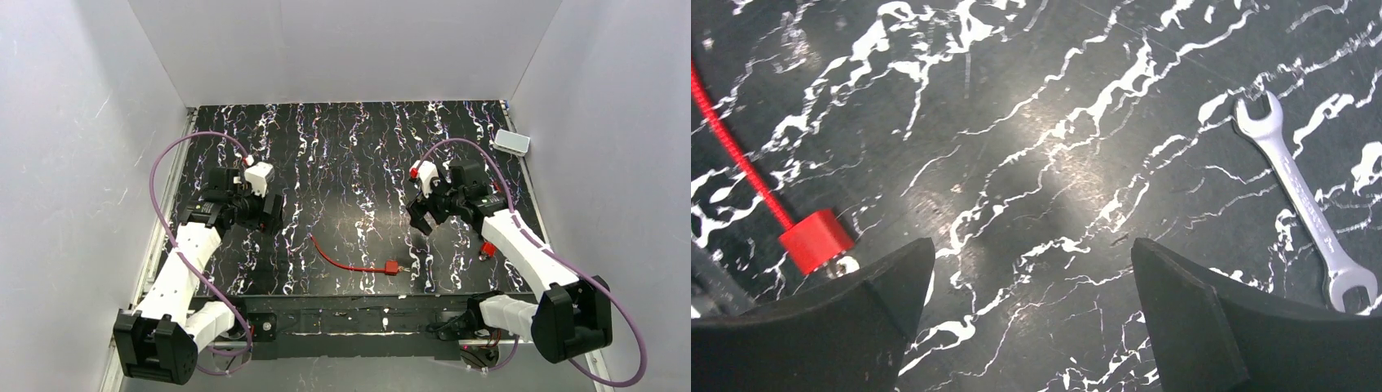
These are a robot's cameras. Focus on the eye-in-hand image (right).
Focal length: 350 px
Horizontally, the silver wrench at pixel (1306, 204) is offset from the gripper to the right.
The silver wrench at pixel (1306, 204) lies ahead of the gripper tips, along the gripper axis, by 8 cm.
